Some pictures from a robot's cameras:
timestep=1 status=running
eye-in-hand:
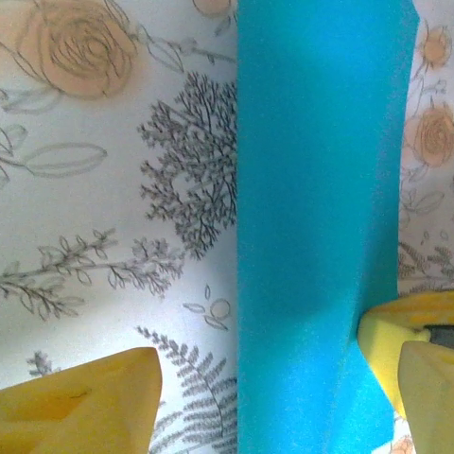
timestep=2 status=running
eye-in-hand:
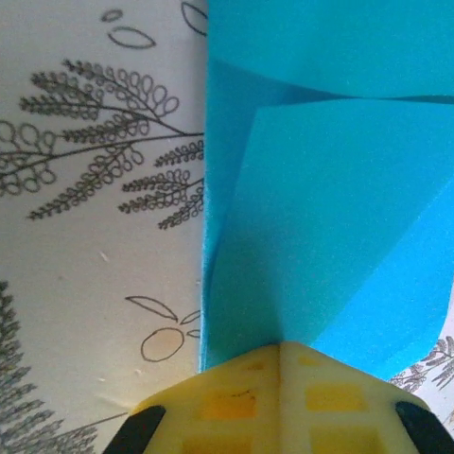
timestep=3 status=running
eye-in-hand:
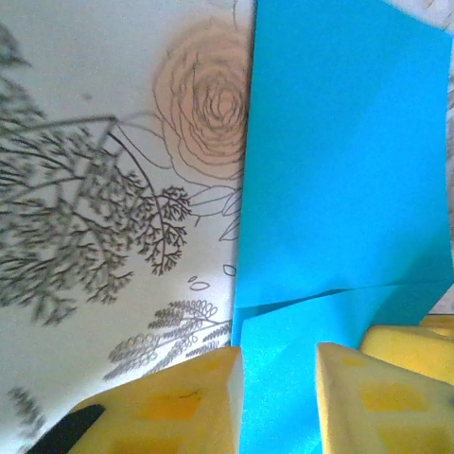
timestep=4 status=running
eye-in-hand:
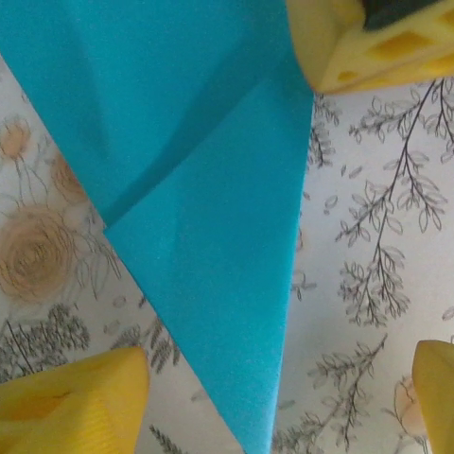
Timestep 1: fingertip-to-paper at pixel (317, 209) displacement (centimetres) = right 1.4 / up 2.1 / forward 4.9
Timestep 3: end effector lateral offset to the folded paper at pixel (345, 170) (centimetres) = right 2.3
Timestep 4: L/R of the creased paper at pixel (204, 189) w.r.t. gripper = left
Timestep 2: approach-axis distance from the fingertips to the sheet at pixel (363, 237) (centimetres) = 1.4
